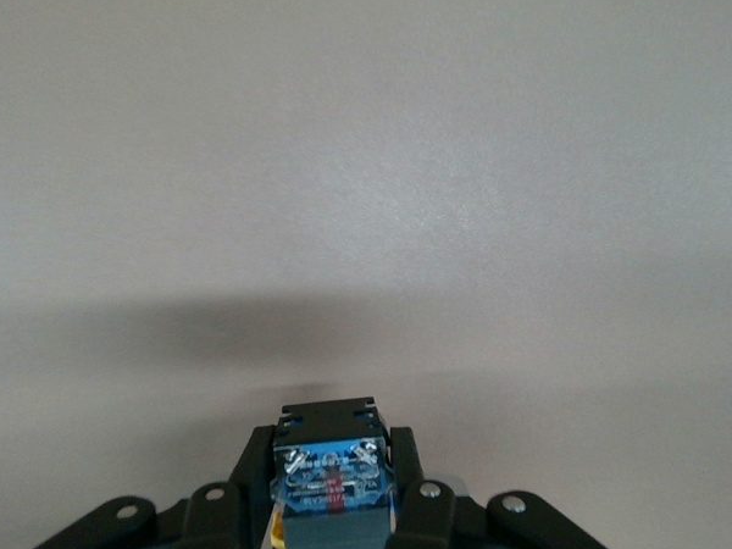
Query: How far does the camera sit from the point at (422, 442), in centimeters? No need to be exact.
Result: 22 centimeters
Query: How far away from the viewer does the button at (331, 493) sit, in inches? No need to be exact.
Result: 6 inches
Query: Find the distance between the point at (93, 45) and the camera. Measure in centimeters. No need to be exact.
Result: 20 centimeters
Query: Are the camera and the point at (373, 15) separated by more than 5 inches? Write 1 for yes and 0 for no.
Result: 1
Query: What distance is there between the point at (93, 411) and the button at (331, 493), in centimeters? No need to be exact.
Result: 13 centimeters
